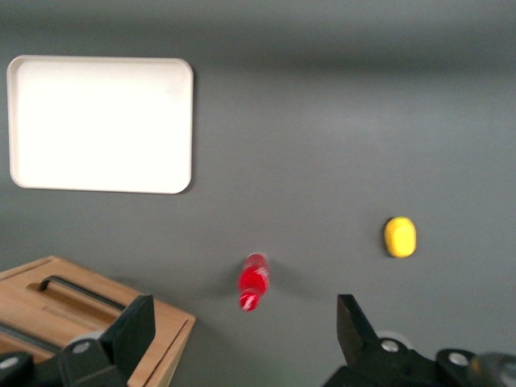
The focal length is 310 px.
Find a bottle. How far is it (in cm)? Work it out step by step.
Location: (253, 280)
Endpoints: (238, 281), (268, 281)
Size in pixels = 268 - 238 = 30 px
Actual size ~ 5.4 cm
Depth = focal length * actual size / size in pixels = 310 * 5.4 / 30 = 55.8 cm
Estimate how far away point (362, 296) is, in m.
0.65
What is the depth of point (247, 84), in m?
0.62
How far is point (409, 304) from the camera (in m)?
0.64
